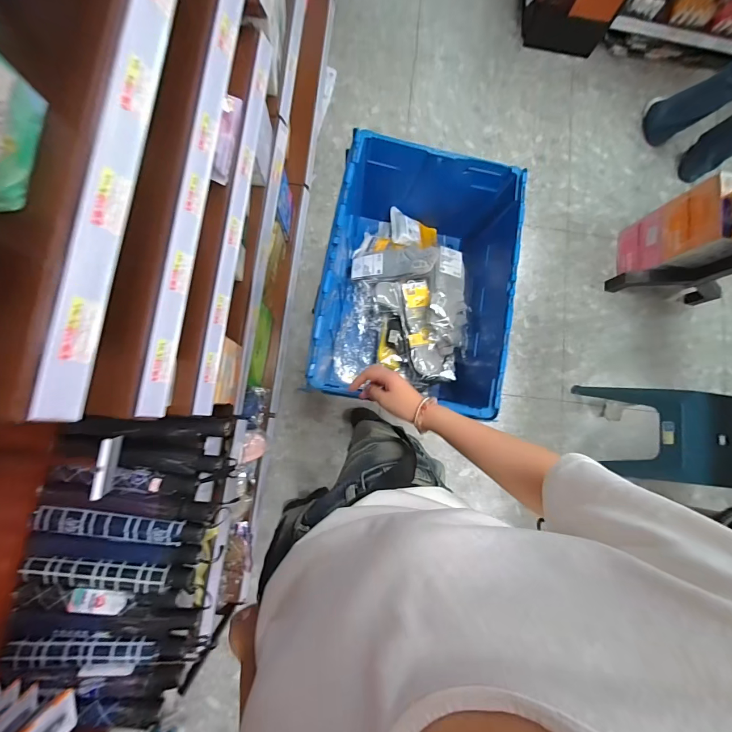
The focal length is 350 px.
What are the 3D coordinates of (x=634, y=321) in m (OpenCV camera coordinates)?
(1.163, -0.193, 1.523)

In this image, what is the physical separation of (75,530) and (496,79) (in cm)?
217.1

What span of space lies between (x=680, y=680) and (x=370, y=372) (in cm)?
45.5

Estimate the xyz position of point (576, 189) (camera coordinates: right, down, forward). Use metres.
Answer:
(0.936, -0.783, 1.560)

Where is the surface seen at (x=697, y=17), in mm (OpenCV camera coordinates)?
(1329, -1399, 1409)

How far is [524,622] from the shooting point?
7.36 inches

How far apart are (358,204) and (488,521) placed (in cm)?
93.2

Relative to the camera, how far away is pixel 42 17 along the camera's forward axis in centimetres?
38.4

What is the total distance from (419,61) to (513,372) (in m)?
1.457

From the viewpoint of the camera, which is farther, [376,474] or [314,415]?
[314,415]

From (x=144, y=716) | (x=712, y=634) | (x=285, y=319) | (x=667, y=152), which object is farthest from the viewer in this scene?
(x=667, y=152)

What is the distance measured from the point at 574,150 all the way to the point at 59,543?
2.209 metres

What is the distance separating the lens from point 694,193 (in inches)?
47.59

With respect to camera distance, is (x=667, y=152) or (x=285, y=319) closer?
(x=285, y=319)

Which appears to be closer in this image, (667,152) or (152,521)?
(152,521)

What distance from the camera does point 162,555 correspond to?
0.695 meters

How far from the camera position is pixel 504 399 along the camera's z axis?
148.2 cm

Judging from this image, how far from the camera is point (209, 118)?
22.44 inches

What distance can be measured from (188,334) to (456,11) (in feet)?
6.221

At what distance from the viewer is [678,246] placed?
1.276 m

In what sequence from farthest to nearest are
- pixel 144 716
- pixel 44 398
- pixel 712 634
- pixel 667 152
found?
pixel 667 152 > pixel 144 716 > pixel 44 398 > pixel 712 634

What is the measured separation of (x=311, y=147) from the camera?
135.5 centimetres

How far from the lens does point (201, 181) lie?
564mm
